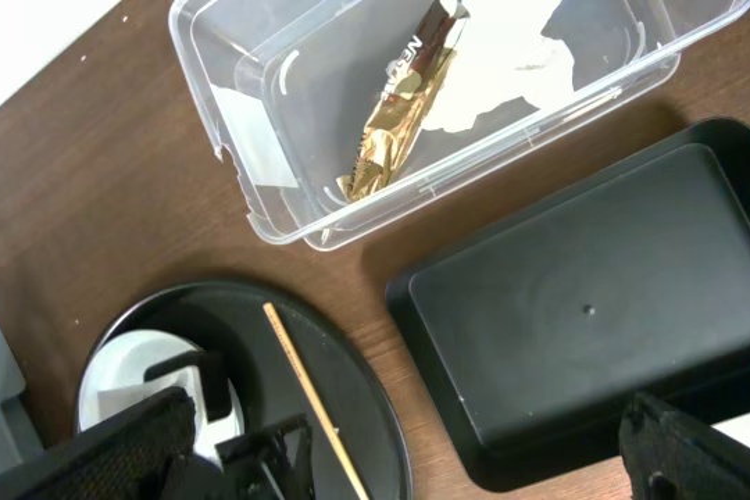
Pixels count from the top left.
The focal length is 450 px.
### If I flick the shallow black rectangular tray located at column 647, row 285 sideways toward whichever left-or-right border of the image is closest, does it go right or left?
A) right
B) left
A

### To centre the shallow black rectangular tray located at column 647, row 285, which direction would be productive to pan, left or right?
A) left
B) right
B

